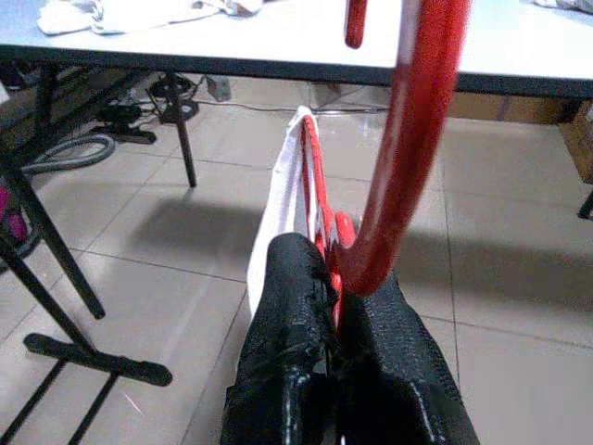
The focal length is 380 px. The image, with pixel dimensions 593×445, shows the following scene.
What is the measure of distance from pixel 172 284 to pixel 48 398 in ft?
1.184

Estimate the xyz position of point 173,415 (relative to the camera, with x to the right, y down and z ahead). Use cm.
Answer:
(-26.1, 41.4, 78.6)

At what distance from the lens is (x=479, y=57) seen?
35.7 centimetres

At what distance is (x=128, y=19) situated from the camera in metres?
0.446

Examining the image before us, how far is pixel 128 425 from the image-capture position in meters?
0.771

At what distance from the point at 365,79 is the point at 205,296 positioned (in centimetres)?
78.9

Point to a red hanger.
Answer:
(408, 158)

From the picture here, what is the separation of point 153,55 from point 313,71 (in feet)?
0.566

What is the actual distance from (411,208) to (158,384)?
0.913 m

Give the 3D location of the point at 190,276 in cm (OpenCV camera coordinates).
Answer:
(-29.8, 15.9, 104.0)

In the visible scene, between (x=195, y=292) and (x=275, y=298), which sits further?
(x=195, y=292)

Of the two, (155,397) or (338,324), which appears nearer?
(338,324)

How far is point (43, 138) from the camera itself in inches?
27.59

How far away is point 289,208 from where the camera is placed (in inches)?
6.12

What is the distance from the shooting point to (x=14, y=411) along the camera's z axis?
795 millimetres

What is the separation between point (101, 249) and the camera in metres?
1.121

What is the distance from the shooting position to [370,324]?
0.062 meters

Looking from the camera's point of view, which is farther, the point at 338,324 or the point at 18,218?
the point at 18,218
